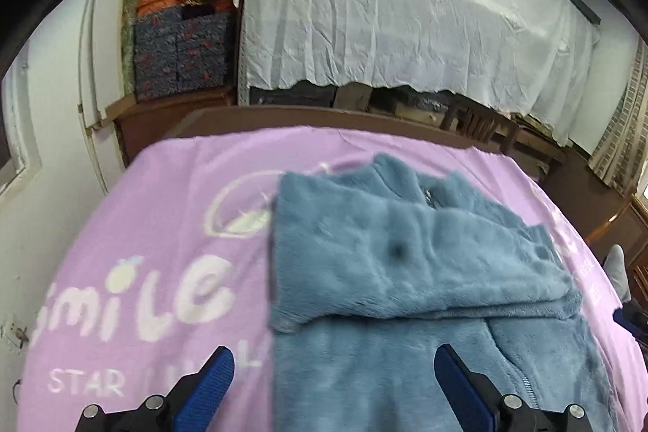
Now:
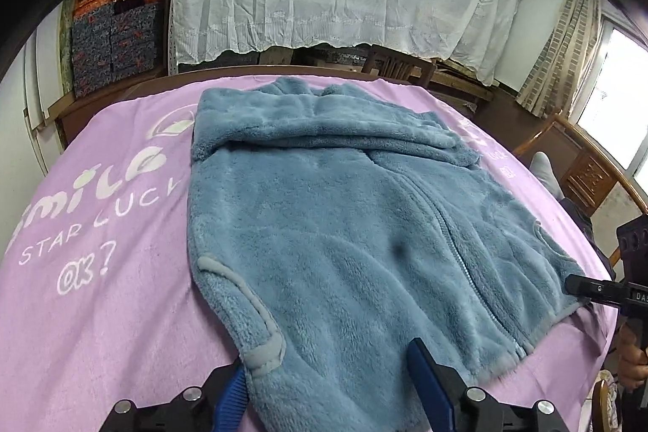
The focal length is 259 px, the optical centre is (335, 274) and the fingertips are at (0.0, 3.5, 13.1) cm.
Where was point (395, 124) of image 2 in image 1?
[523, 282]
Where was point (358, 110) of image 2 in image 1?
[482, 246]
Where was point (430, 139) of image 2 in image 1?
[550, 295]
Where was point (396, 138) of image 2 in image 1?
[521, 303]
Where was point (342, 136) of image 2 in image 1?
[469, 308]
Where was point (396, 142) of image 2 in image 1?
[520, 307]
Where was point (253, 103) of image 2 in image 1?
[355, 220]
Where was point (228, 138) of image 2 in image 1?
[331, 313]
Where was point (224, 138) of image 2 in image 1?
[325, 314]
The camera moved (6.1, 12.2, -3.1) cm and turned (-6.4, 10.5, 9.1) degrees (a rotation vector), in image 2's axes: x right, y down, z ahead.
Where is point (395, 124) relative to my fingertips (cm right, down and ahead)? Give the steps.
Match in image 1: (523, 282)
Lens distortion: too large to triangulate
Depth ≈ 23.2 cm
Right of the camera ≈ 6.2 cm
Down from the camera ≈ -15.6 cm
From the fingertips = (right, down, depth) - fingertips = (6.2, -15.6, 23.2) - (0.0, 3.5, 13.1) = (6.2, -19.1, 10.1) cm
Would the fingertips close on that exact spot? no
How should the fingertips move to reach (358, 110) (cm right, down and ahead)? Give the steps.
Match in image 1: (482, 246)
Lens distortion: too large to triangulate
Depth ≈ 25.3 cm
Right of the camera ≈ 2.5 cm
Down from the camera ≈ -18.8 cm
From the fingertips = (right, down, depth) - fingertips = (2.5, -18.8, 25.3) - (0.0, 3.5, 13.1) = (2.5, -22.3, 12.2) cm
Would the fingertips close on that exact spot? no
